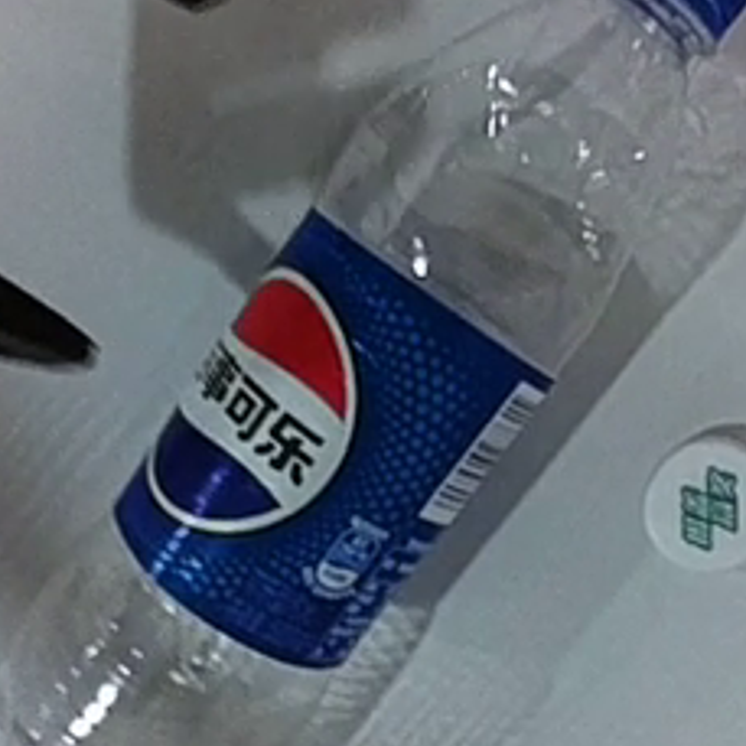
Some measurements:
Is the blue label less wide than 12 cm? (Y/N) Y
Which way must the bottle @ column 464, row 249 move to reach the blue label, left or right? left
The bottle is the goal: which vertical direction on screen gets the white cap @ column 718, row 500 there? up
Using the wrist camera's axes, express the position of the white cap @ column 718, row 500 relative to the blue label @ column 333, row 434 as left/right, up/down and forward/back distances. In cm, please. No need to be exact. right by 8 cm, down by 2 cm and forward by 3 cm
